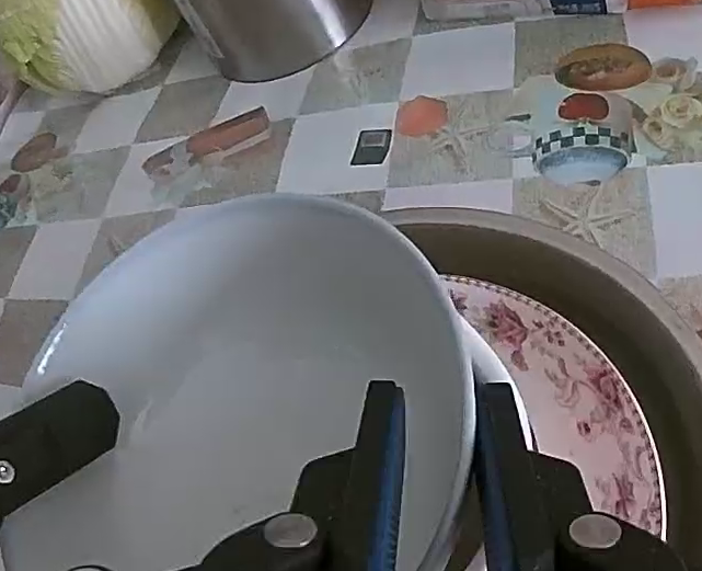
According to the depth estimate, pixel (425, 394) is 12.9 cm from the camera.
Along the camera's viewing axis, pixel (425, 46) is 39.6 cm out.
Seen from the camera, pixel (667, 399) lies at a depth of 19.1 cm.
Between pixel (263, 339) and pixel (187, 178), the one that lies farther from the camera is pixel (187, 178).
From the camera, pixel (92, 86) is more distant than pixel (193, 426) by 30.6 cm.
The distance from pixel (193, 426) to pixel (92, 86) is 39.1 cm.
